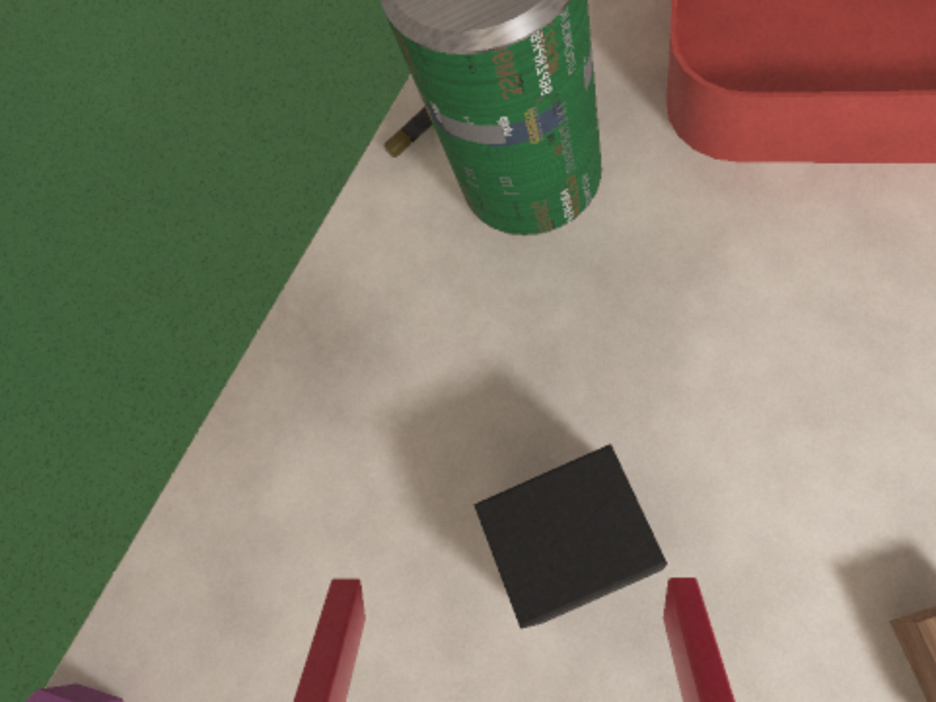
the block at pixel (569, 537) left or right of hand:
right
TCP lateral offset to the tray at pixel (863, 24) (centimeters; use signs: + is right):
16.3
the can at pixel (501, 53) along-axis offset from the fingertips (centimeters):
12.2
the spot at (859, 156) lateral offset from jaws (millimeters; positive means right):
149
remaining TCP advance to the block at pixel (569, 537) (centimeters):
6.4
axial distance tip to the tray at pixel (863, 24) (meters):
0.252
